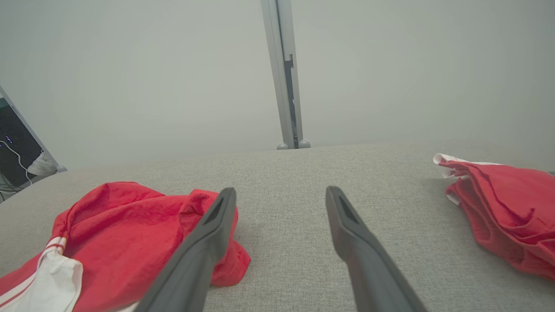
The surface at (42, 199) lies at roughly 0.423 meters from the camera.
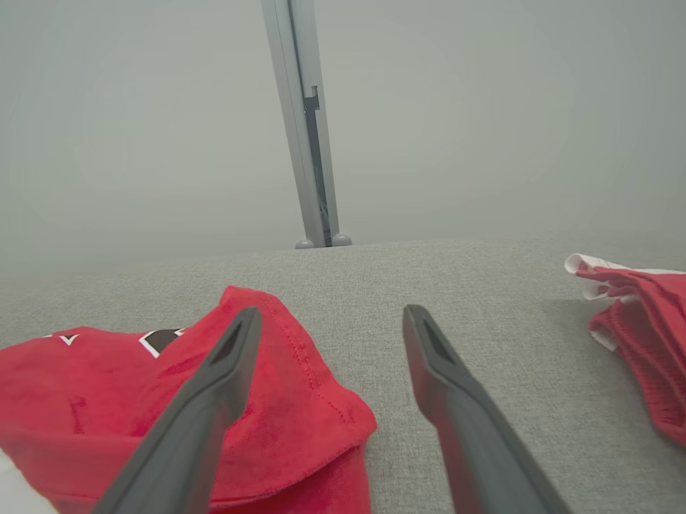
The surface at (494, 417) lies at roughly 0.068 meters from the camera.
